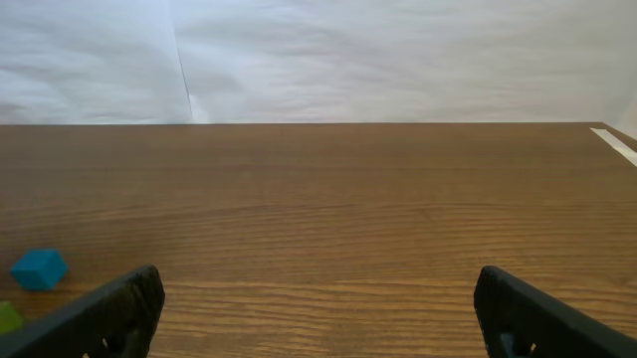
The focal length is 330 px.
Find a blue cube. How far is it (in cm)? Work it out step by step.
Location: (38, 269)
Edge pixels: (25, 254), (54, 285)
Apparent size = sqrt((54 - 25)^2 + (285 - 254)^2) = 42 px
Physical size ≈ 4.0 cm
Distance = focal length * physical size / apparent size = 330 * 4.0 / 42 = 31.4 cm
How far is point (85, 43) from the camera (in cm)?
55.3
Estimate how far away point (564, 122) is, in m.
0.64
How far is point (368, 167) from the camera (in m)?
0.49
